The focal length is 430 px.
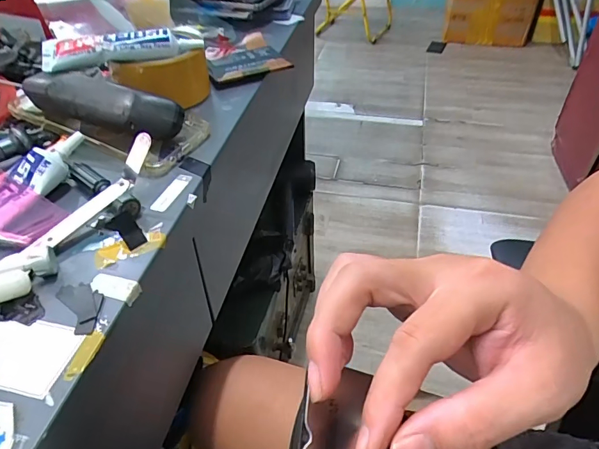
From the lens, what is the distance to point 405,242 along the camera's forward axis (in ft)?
4.375

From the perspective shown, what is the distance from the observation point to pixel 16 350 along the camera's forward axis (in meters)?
0.233

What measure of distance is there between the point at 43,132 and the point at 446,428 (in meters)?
0.386

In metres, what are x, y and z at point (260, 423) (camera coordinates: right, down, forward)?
(-0.038, 0.194, 0.419)

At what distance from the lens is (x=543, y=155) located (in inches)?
64.38

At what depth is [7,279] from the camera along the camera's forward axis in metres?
0.251

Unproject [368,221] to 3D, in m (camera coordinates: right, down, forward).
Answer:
(0.227, -0.009, 1.402)

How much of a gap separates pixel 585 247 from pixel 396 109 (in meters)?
1.896

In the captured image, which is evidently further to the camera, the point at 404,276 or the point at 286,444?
the point at 286,444

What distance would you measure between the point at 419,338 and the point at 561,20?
8.216 feet

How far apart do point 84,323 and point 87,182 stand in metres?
0.122

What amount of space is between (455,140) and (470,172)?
0.817 feet

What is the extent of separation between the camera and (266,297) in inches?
29.21

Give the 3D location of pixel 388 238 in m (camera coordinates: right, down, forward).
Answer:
(0.279, 0.043, 1.344)

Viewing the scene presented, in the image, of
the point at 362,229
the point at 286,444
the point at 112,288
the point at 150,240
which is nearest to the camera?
the point at 112,288

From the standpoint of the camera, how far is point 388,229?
1.367m

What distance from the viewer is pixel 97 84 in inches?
14.70

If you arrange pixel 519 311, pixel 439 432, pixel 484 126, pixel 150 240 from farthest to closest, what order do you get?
1. pixel 484 126
2. pixel 150 240
3. pixel 519 311
4. pixel 439 432

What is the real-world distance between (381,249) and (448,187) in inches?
15.81

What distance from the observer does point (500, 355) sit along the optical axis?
0.634ft

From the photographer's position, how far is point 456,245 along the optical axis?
1.301m

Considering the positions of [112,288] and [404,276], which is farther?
[112,288]

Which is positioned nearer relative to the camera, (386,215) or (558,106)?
(386,215)
